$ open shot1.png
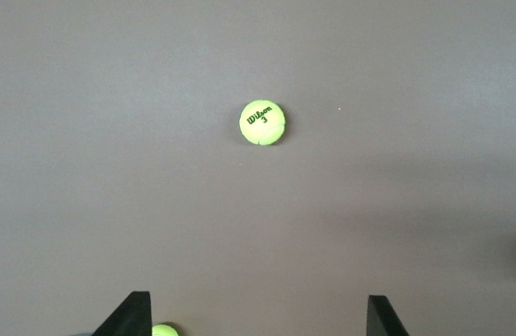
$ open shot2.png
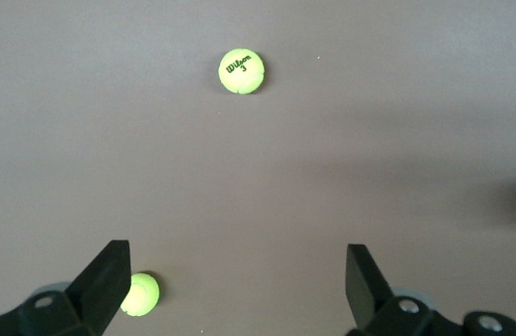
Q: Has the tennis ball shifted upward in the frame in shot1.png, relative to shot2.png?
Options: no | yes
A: no
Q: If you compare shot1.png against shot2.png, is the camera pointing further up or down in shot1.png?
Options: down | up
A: up
